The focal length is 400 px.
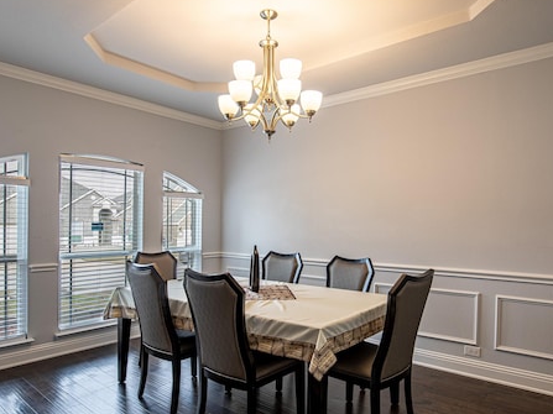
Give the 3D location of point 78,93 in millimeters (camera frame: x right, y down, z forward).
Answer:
(-2049, -1176, 4239)

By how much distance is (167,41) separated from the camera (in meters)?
3.40

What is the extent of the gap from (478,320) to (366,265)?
3.59 feet

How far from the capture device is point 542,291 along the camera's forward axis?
311 centimetres

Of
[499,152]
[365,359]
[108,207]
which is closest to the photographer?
[365,359]

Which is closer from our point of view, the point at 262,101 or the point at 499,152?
the point at 262,101

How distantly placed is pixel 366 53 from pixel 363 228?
68.6 inches

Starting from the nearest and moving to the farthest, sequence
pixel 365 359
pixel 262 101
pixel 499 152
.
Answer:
pixel 365 359, pixel 262 101, pixel 499 152

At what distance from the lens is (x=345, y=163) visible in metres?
4.38

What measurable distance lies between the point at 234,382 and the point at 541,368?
2.52m

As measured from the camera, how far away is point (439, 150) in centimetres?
372

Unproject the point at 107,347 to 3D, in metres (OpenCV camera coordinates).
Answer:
(-1.81, 1.52, 4.24)

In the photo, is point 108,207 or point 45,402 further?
point 108,207

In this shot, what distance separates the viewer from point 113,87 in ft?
14.2

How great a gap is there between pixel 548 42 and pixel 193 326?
11.3 feet

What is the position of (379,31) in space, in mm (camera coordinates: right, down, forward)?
(816, -1383, 3163)

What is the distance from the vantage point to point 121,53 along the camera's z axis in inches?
145

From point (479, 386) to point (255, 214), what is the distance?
10.5 feet

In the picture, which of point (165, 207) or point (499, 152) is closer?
point (499, 152)

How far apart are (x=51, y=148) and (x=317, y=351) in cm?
340

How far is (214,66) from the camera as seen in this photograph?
392 cm

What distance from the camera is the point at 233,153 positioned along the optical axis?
5.59 metres

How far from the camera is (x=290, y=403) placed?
2865 mm
